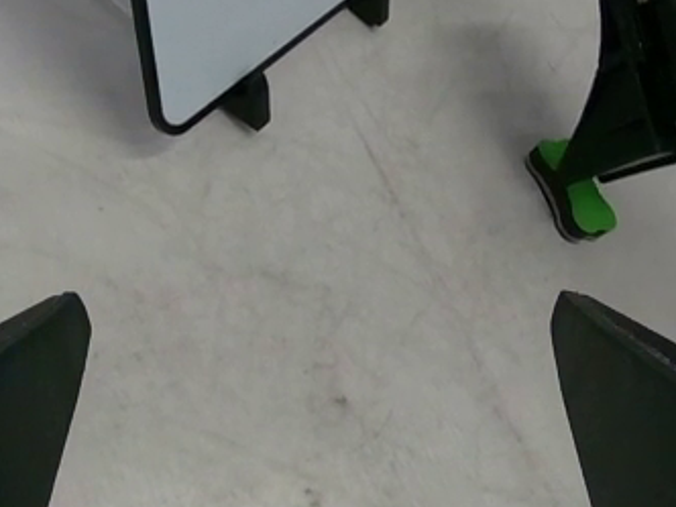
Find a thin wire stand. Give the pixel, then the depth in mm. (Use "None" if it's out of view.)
None
how far away is the eraser at (571, 192) from the camera in this shot
(Use "None" if it's out of view.)
about 522 millimeters
